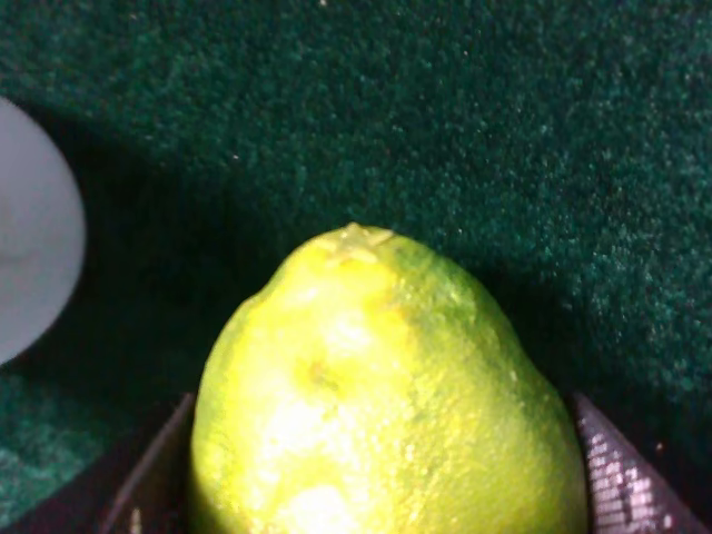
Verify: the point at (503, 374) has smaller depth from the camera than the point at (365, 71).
yes

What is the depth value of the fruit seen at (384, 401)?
approximately 85 millimetres

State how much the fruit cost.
Can't tell from the photo.

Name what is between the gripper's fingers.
A yellow-green citrus-like fruit.

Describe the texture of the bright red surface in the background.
The background surface is dark green, not bright red, and it looks fuzzy like felt or carpet.

